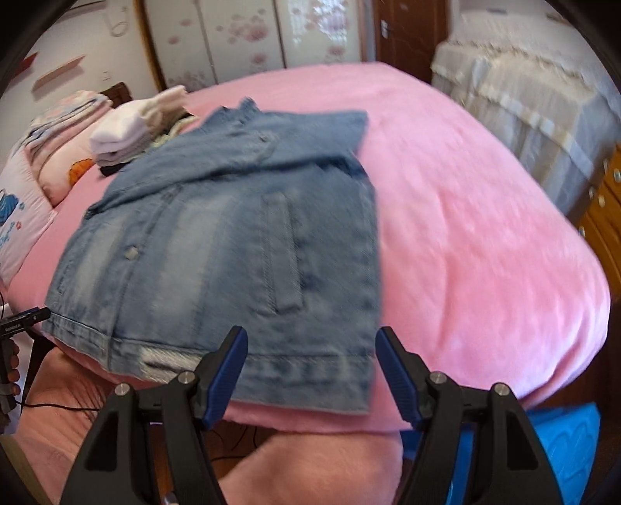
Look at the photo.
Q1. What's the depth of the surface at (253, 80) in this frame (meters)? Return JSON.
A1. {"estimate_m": 0.981}

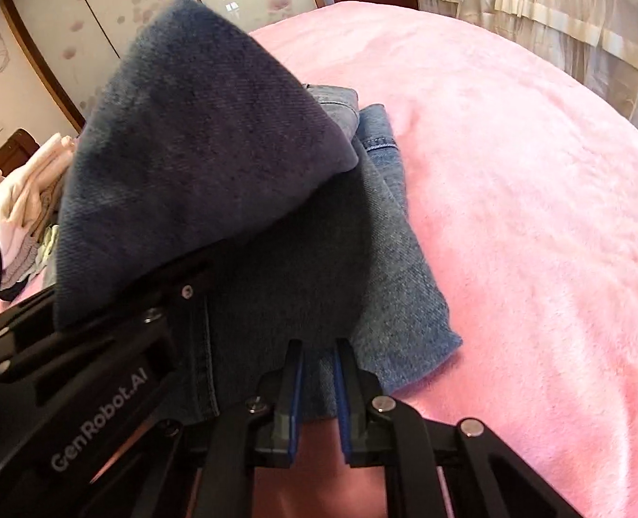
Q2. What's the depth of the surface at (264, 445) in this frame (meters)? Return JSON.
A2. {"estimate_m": 0.060}

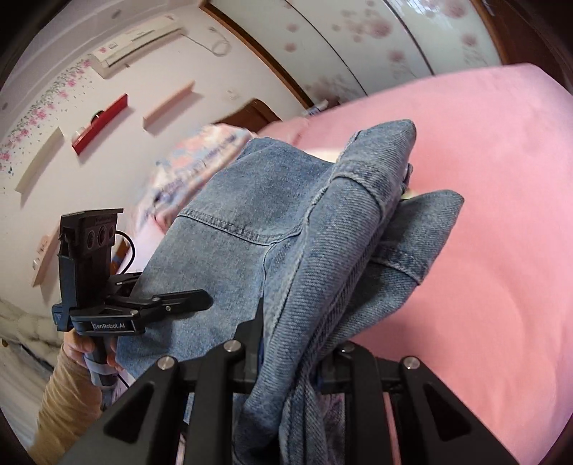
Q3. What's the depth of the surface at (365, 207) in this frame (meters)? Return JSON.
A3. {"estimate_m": 0.082}

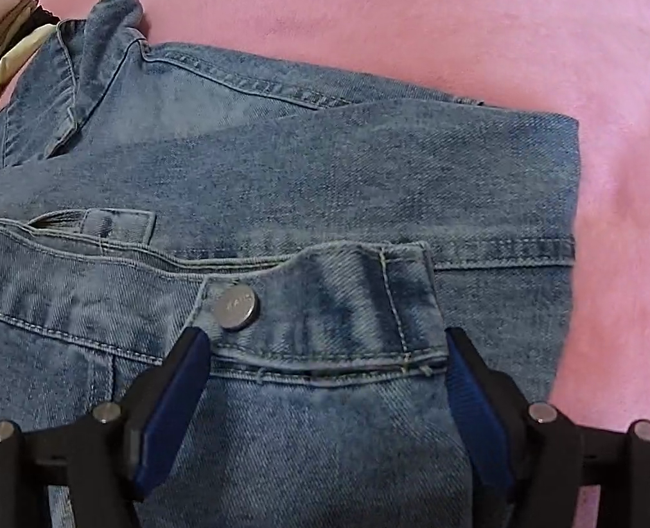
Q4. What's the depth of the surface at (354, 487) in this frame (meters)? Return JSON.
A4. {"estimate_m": 0.092}

